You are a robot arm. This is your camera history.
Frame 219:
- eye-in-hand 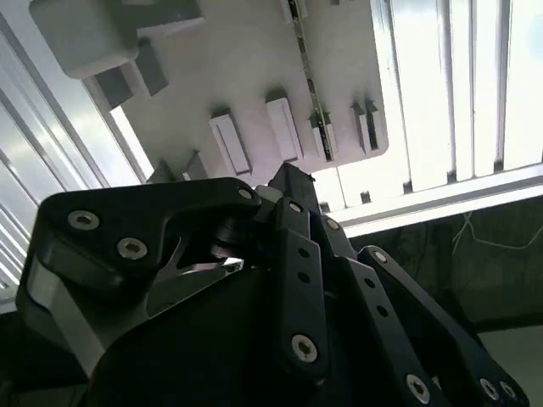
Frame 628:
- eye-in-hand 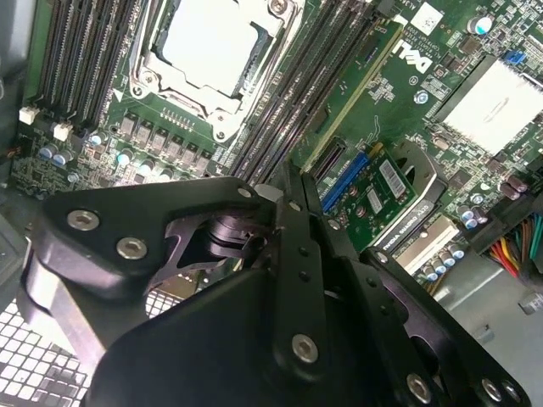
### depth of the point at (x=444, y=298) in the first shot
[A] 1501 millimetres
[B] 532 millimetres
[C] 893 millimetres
A

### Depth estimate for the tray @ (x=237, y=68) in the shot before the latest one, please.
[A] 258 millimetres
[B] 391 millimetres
A

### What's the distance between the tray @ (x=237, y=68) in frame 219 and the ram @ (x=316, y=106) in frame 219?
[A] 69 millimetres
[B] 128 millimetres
A

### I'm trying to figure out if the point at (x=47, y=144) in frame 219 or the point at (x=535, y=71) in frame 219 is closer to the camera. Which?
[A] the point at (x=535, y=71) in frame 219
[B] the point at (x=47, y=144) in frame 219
A

